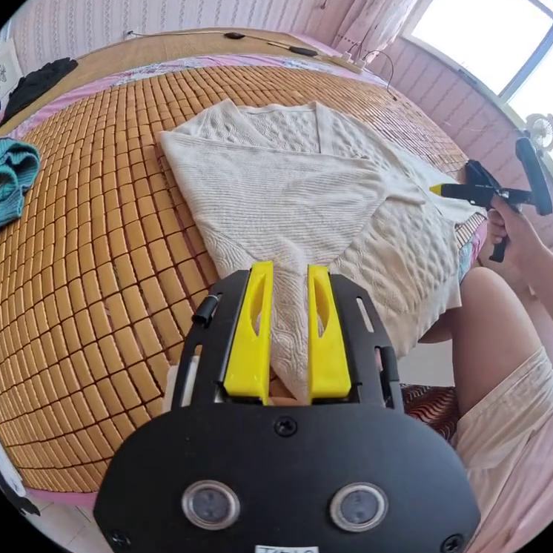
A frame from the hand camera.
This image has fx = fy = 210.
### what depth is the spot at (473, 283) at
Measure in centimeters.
39.8 centimeters

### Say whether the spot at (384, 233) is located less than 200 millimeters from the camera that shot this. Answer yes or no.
no

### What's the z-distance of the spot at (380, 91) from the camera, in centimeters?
76.6 centimeters

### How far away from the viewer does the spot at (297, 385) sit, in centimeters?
22.9 centimeters

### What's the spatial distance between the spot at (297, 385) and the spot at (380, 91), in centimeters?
136.2 centimeters

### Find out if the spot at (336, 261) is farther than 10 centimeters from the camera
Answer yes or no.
yes

